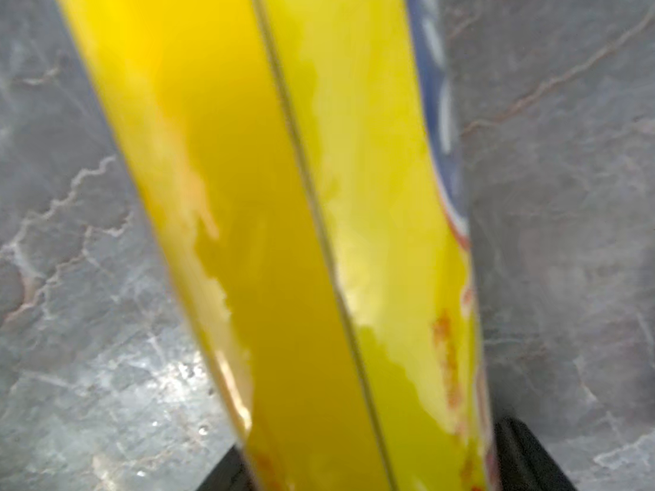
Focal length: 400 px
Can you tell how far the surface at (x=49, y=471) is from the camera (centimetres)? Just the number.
11.8
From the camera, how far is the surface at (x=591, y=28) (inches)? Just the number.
2.4
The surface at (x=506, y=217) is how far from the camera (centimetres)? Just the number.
7.6
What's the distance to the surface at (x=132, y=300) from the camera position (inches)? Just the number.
3.7
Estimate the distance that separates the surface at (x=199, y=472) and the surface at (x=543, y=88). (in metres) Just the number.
0.118
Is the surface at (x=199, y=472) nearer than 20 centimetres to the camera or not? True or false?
True
